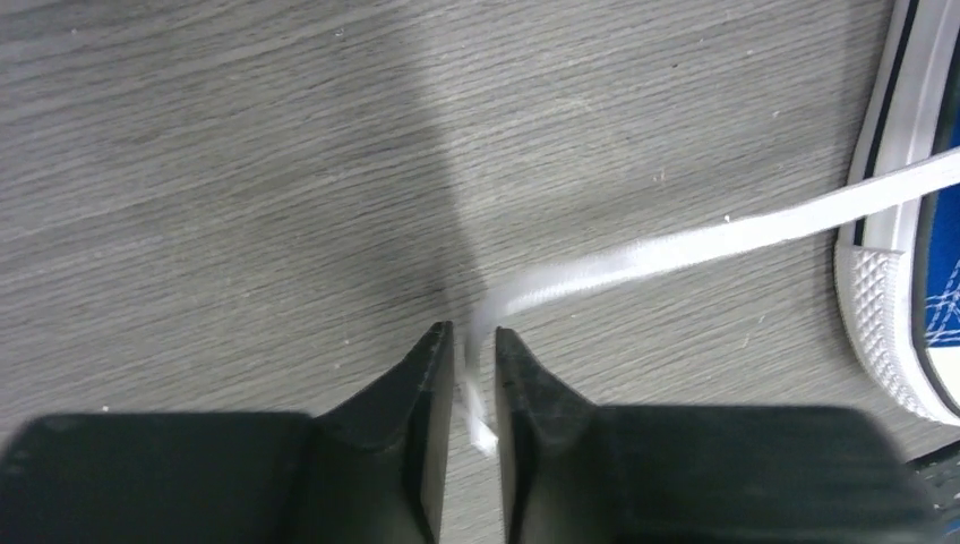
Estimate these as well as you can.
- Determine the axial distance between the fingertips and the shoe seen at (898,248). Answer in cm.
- approx. 3.1 centimeters
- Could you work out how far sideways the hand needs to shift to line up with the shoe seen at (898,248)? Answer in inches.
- 5.8 inches to the right
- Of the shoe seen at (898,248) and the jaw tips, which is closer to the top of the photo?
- the shoe seen at (898,248)
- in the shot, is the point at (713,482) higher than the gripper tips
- no
